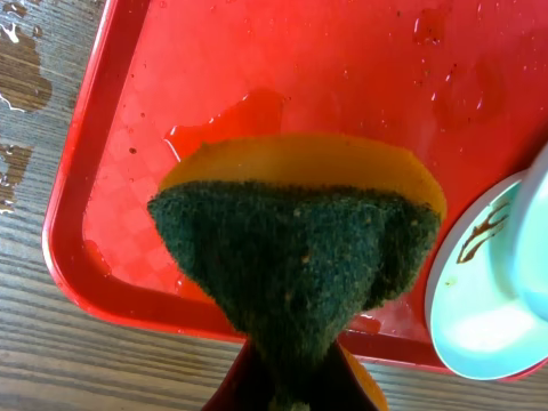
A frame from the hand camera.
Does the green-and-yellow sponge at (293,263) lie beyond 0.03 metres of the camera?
Yes
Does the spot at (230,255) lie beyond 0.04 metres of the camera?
Yes
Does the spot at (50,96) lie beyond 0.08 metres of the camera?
Yes
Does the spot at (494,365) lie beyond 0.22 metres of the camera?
Yes
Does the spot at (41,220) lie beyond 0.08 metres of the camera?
Yes
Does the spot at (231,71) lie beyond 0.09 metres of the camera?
Yes
